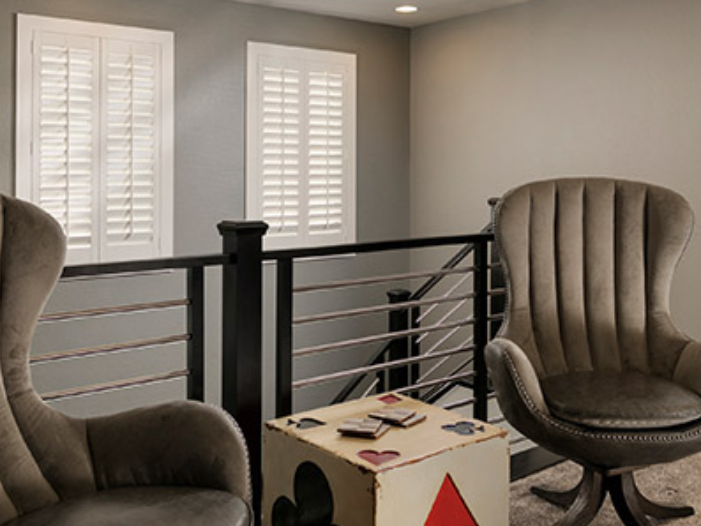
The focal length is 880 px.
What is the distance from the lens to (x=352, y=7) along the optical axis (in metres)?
6.44

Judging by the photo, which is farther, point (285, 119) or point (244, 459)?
point (285, 119)

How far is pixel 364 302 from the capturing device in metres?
6.96

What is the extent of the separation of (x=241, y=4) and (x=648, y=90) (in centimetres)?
277

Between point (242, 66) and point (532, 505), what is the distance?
4063mm

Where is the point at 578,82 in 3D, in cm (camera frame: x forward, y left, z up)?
(589, -150, 118)

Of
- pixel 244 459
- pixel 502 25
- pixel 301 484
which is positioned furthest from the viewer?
pixel 502 25

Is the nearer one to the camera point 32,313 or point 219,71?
point 32,313

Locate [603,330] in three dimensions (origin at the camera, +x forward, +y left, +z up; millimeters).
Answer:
(3086, -892, -243)

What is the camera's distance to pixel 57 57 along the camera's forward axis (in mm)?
5358

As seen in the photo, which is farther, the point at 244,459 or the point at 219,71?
the point at 219,71

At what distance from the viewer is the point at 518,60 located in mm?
6303

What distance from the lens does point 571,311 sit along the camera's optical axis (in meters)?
3.10

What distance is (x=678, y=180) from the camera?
5.31 meters

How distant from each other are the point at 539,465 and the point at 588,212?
1.04 metres

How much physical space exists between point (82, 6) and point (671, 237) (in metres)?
3.93

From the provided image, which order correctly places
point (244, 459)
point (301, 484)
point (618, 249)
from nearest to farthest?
point (244, 459), point (301, 484), point (618, 249)

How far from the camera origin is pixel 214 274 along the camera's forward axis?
22.6 feet

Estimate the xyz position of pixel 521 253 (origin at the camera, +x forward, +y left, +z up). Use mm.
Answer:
(3074, -599, 30)

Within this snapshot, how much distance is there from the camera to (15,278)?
1.85 metres

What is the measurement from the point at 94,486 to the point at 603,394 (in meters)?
1.53

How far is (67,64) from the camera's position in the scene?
5.40 meters

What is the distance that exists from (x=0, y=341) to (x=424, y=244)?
1.83 meters
